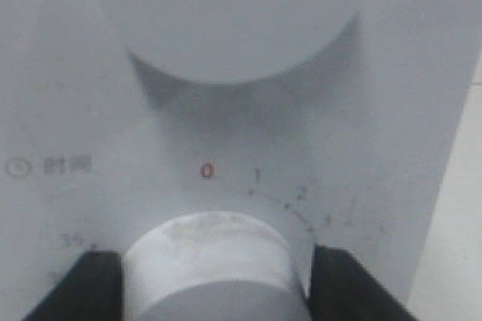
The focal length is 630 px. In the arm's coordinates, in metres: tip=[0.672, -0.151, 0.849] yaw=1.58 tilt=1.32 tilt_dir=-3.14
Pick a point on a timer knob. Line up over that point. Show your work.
Timer knob: pixel (209, 289)
Spot straight below the gripper: (213, 295)
Error right in the picture ~ -0.001 m
Error up in the picture ~ -0.007 m
Picture right, in the arm's axes = (cos(yaw), sin(yaw)) = (cos(1.58), sin(1.58)) = (-0.009, 1.000)
Picture up, in the arm's axes = (-sin(yaw), cos(yaw)) = (-1.000, -0.009)
Move = error right * picture right + error up * picture up = -0.001 * (-0.009, 1.000) + (-0.007) * (-1.000, -0.009) = (0.007, -0.001) m
Goal = tip + move = (0.672, -0.151) + (0.007, -0.001) = (0.679, -0.152) m
Distance to move = sqrt(0.007**2 + (-0.001)**2) = 0.007 m
Already lined up (within 0.02 m)? 0.007 < 0.02, so yes
